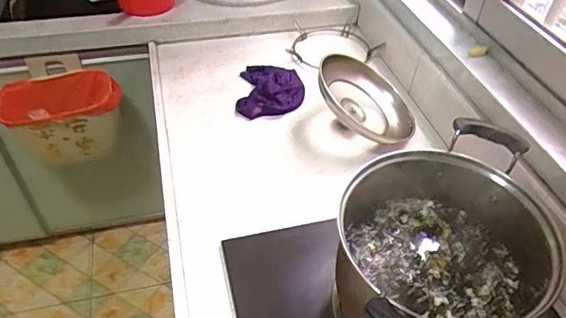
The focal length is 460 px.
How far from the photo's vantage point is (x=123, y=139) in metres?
1.333

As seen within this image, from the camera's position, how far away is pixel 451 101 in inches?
35.90

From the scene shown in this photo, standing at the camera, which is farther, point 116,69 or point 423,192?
point 116,69

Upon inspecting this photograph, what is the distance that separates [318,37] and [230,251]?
2.298ft

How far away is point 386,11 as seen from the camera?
121.3cm

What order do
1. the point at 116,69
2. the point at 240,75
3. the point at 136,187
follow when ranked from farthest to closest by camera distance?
the point at 136,187
the point at 116,69
the point at 240,75

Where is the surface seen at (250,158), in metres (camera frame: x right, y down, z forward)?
(-0.067, -0.001, 0.939)

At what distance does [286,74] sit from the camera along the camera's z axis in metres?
1.063

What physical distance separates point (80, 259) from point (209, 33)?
0.927m

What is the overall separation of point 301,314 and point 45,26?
87.2 centimetres

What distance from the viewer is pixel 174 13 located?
1133 millimetres

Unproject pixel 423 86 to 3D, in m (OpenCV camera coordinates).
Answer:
(0.300, -0.156, 0.985)

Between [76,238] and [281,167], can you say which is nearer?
[281,167]

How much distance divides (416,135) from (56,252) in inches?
51.41

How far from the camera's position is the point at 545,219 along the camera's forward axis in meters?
0.486

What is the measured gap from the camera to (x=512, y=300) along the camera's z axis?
54.9 cm

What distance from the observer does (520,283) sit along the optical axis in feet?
1.856

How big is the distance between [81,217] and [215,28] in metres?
0.851

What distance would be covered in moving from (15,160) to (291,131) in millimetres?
922

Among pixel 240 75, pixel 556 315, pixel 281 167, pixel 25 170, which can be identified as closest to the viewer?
pixel 556 315

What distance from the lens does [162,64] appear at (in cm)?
106.3

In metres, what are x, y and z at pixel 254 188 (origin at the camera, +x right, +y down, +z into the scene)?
(-0.056, 0.057, 0.896)
